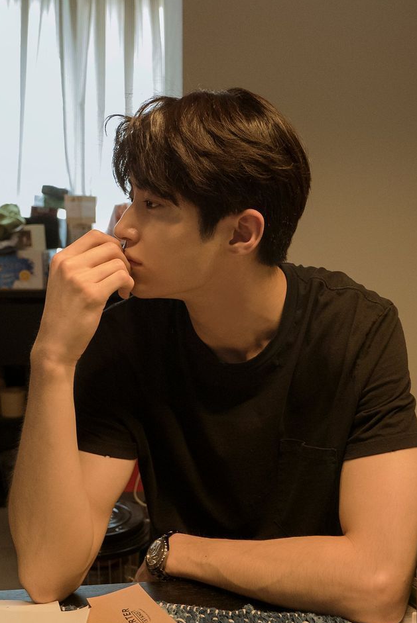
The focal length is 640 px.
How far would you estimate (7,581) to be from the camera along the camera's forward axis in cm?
252

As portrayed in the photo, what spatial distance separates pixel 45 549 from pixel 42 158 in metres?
2.43

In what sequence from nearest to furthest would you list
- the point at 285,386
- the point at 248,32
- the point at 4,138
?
the point at 285,386 < the point at 248,32 < the point at 4,138

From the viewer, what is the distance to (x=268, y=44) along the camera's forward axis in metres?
2.34

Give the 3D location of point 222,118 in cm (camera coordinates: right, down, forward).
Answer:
(2, -34, 115)

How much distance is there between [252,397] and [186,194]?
1.32 feet

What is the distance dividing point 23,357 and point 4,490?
643 mm

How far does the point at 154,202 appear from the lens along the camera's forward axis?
3.66 feet

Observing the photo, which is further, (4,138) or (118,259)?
(4,138)

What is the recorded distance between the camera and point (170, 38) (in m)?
2.80

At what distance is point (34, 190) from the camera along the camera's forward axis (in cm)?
308

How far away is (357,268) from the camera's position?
253cm

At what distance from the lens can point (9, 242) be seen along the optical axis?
2.75 m

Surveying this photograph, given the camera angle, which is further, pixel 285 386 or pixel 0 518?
pixel 0 518

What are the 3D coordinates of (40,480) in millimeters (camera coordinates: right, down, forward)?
(-265, 268, 1013)

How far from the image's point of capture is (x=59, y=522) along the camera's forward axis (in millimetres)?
1005

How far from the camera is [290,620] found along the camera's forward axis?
0.85 meters

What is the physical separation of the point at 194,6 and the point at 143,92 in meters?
0.90

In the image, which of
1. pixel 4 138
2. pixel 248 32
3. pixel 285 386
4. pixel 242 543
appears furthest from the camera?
pixel 4 138

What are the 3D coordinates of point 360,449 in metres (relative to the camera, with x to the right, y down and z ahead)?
(0.26, 0.23, 1.08)

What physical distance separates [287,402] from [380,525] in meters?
0.31

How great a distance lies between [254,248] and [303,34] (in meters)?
1.44

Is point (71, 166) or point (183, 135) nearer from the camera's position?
point (183, 135)
